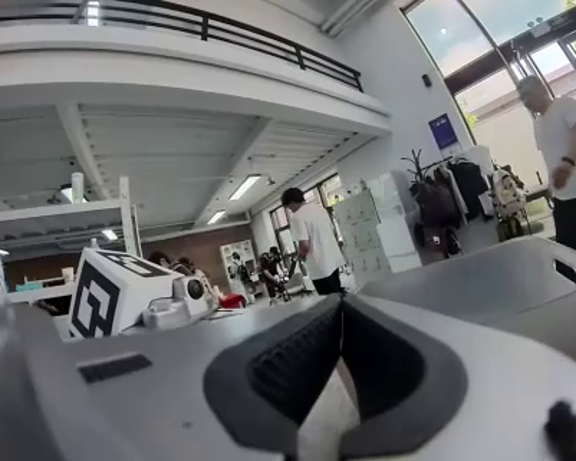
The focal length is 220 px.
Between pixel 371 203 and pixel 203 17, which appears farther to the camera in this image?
pixel 371 203

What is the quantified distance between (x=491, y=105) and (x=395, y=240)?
2439 millimetres

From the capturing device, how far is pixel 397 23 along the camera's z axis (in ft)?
7.54

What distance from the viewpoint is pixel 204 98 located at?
5.311ft

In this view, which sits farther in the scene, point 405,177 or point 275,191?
point 275,191

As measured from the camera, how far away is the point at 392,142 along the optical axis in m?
2.93

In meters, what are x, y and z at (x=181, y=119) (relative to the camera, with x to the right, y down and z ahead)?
(-1.232, -1.157, 2.190)

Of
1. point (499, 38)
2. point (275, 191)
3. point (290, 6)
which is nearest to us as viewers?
point (499, 38)

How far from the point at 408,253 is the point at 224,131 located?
114.72 inches

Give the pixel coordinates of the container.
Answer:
[510, 296]

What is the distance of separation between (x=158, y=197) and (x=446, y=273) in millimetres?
4788

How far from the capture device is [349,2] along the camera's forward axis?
2390 millimetres

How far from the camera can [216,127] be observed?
248.0 cm

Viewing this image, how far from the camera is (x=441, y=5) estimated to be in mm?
1748

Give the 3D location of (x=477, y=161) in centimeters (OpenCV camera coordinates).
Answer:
(228.7, -78.0, 189.9)

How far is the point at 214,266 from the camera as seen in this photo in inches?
231.55

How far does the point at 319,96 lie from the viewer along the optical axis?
7.257ft

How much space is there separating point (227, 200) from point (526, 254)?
16.734ft
